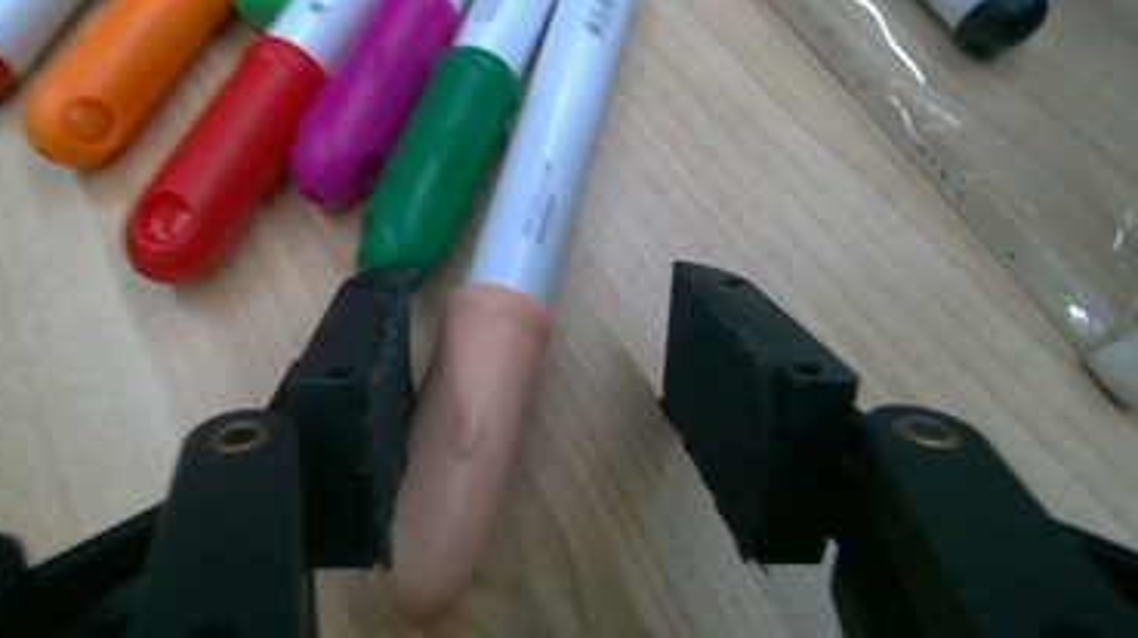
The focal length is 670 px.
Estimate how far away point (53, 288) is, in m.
0.12
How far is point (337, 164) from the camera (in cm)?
11.3
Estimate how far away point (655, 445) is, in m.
0.11
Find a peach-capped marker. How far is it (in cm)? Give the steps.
Pixel: (476, 389)
Edge pixels: (474, 263), (554, 286)
Span in pixels = √((554 - 474)² + (286 - 263)²) = 83 px
Physical span ≈ 1.3 cm
Distance from the camera = focal length × physical span / span in pixels = 670 × 1.3 / 83 = 10.5 cm
